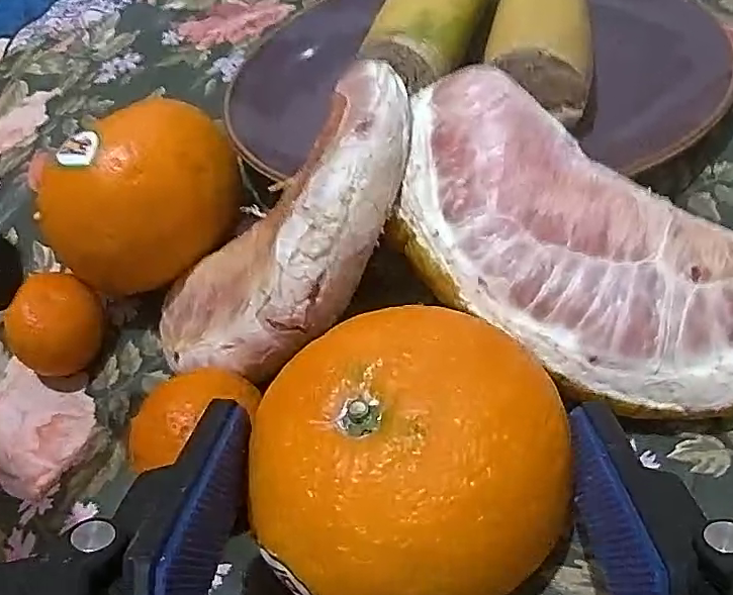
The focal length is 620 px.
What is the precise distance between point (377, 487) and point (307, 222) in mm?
64

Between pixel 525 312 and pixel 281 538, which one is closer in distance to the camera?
pixel 281 538

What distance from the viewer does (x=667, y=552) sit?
0.071 m

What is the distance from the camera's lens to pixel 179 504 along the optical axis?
0.085 metres

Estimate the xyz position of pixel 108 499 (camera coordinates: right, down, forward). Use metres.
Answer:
(-0.069, 0.054, 0.150)

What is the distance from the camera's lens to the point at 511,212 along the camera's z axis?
0.443ft

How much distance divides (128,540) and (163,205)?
11.0 centimetres

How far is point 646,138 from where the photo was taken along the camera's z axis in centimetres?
16.4

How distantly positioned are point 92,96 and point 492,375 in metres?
0.251

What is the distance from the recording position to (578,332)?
0.125 meters

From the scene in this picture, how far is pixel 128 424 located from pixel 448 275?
0.100m

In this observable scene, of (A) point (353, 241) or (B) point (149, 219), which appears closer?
(A) point (353, 241)

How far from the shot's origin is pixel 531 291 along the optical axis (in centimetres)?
12.9

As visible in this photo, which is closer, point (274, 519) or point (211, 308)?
point (274, 519)

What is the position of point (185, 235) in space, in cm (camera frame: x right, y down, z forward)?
(-5.2, -1.7, 17.3)

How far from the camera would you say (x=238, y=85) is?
237 mm

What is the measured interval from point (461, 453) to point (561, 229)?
59mm

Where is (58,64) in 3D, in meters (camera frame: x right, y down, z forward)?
(-0.169, -0.123, 0.293)

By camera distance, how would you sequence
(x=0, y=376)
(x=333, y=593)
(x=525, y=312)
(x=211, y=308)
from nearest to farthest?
1. (x=333, y=593)
2. (x=525, y=312)
3. (x=211, y=308)
4. (x=0, y=376)

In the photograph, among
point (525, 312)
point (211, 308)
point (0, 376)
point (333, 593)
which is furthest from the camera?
point (0, 376)

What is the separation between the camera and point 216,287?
0.540 ft

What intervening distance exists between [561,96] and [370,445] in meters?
0.134

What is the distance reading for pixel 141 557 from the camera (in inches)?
2.87
